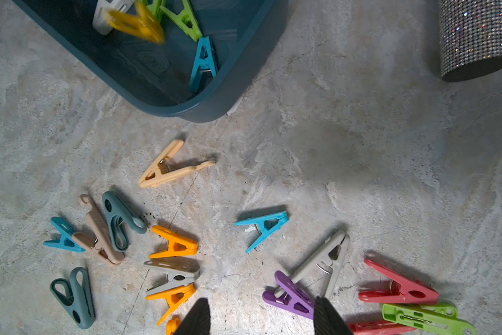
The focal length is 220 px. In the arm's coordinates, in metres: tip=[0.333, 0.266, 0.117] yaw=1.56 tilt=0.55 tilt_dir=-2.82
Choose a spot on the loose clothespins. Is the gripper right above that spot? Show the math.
Loose clothespins: pixel (262, 228)
Where the gripper would land: (279, 250)
Offset right in the picture: about -0.013 m
Offset up in the picture: about 0.020 m
Picture right, in the arm's axes = (cos(yaw), sin(yaw)) = (cos(1.56), sin(1.56)) = (0.011, 1.000)
Picture up, in the arm's axes = (-sin(yaw), cos(yaw)) = (-1.000, 0.011)
Move = offset right * picture right + offset up * picture up = -0.013 * (0.011, 1.000) + 0.020 * (-1.000, 0.011) = (-0.020, -0.013) m
Goal = tip + move = (0.333, 0.266) + (-0.020, -0.013) = (0.313, 0.253) m
Distance to move = sqrt((-0.020)^2 + (-0.013)^2) = 0.024 m
Lined up (within 0.02 m)? 0.024 >= 0.02, so no
